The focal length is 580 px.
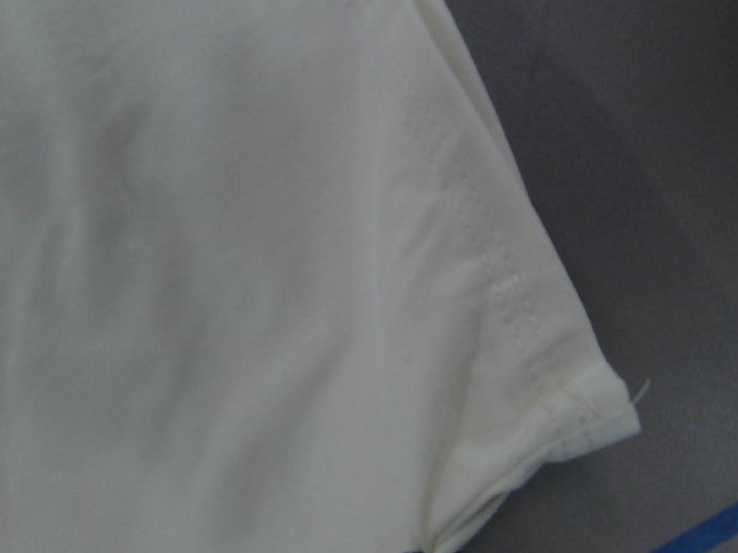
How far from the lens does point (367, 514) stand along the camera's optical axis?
0.168 m

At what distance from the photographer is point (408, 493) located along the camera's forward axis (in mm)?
154

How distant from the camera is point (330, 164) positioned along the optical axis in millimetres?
189

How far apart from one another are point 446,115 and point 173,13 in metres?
0.092

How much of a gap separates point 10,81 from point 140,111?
4.0 centimetres

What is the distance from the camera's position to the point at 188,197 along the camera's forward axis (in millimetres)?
195

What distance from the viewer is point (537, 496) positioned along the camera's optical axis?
19.6 cm

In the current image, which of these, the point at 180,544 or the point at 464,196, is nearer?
the point at 464,196

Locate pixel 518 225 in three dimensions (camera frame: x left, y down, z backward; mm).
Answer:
(-44, -15, -172)

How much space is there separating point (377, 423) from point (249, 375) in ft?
0.156

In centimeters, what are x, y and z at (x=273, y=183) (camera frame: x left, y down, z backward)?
(3.1, -3.0, -19.2)

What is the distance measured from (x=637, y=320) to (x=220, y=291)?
0.136 metres

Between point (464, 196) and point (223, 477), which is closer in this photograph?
point (464, 196)

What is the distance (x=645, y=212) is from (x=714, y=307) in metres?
0.038

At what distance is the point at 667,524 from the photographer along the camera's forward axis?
0.641ft

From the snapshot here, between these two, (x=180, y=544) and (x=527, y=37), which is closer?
(x=527, y=37)

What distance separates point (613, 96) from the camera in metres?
0.175

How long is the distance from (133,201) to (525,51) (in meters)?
0.134

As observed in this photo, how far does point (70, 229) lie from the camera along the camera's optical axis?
195 mm

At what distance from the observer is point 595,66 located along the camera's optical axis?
17.4 cm

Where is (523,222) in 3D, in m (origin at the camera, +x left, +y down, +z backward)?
(-0.046, -0.016, -0.172)
